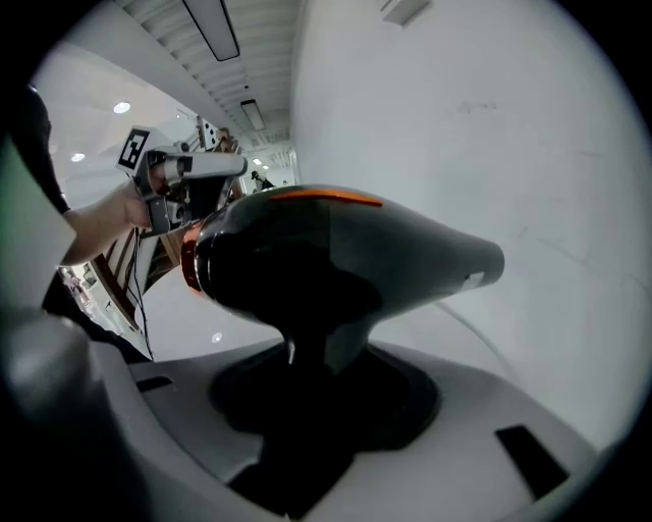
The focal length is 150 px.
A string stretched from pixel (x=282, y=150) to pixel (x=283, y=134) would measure 68.5 centimetres.
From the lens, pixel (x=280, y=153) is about 364.0 centimetres away.
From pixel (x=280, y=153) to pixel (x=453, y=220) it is 472.0 centimetres.
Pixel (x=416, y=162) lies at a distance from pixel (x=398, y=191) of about 8.5 centimetres.
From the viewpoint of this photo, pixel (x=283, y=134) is 291.5 centimetres away.
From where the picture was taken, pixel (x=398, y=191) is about 32.7 centimetres away.
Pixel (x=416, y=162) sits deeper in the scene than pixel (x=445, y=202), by 3.4 centimetres.
